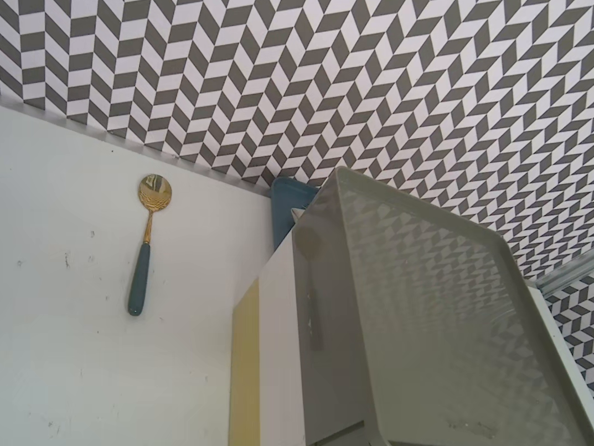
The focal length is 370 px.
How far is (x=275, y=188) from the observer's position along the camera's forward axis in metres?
0.601

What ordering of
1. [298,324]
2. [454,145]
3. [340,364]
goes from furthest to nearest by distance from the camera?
[454,145] → [298,324] → [340,364]

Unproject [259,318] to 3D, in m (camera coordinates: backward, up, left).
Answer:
(-0.363, -0.091, 0.038)

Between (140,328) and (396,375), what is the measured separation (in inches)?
10.53

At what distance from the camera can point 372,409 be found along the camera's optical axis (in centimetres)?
20.2

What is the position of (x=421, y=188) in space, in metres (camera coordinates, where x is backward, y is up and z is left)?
(-0.669, 0.051, -0.207)

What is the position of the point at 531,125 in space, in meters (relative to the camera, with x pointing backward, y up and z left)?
(-0.609, 0.131, -0.341)

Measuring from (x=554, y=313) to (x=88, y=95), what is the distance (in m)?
1.028

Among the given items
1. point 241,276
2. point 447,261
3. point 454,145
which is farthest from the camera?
point 454,145

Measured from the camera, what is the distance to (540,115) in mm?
598

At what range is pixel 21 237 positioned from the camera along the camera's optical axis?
35.9cm

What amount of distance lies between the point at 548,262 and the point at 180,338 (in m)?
0.837

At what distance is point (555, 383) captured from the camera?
0.304 m

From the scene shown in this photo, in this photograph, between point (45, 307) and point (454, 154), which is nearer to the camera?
point (45, 307)

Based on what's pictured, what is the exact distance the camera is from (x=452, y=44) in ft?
1.650

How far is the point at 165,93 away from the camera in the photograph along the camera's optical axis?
19.08 inches

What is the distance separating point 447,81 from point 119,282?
1.576ft

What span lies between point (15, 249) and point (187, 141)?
0.871 ft

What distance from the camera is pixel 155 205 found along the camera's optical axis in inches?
17.81

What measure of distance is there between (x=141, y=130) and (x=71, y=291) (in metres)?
0.248

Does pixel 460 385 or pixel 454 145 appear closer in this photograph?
pixel 460 385

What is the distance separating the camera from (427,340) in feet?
0.838
